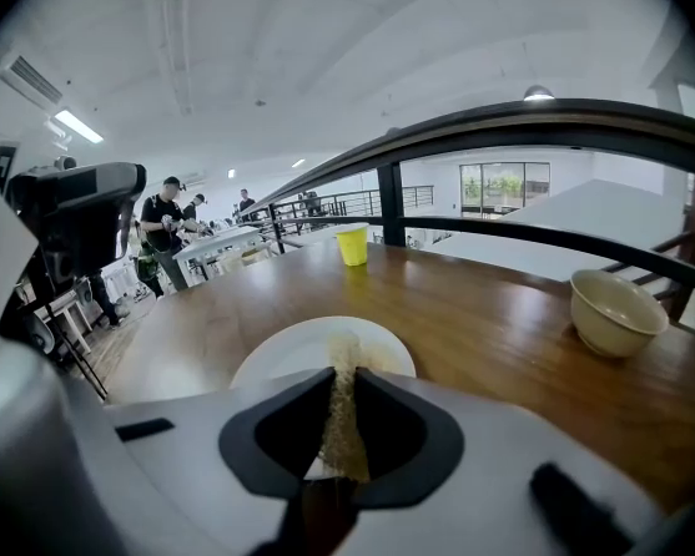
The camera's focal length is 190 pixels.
How far is point (283, 142) from me, looking through this camera in centimetres? Spell it out.
=> Three hundred forty centimetres.
How far is point (287, 111) from me, looking through this camera in centimetres? Spell it out.
=> Two hundred ninety-nine centimetres.
How far is point (442, 127) from me, looking through this camera in centimetres? Spell it out.
=> Thirty centimetres.
How far is point (323, 271) from me, looking through this camera in centimetres? Spell it out.
=> Thirty-nine centimetres.
How far is point (393, 321) from me, looking through this camera in centimetres? Spell it out.
=> Twenty-one centimetres.
How far is point (197, 185) from me, looking through this camera in centimetres? Spell it out.
=> Three hundred twenty-six centimetres.
